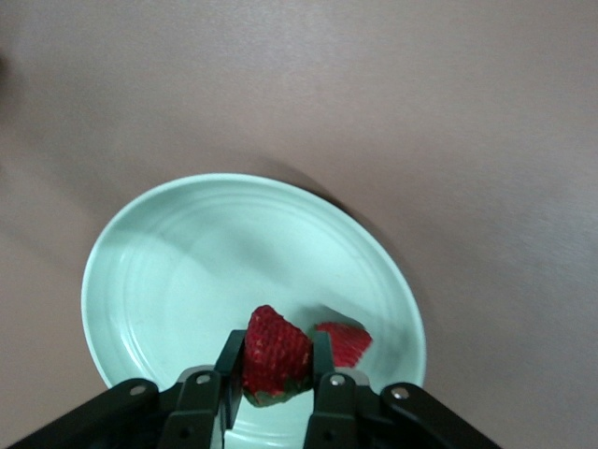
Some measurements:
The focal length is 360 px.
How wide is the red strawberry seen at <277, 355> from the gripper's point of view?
2.6 centimetres
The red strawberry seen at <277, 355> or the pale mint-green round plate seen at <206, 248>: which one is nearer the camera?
The red strawberry
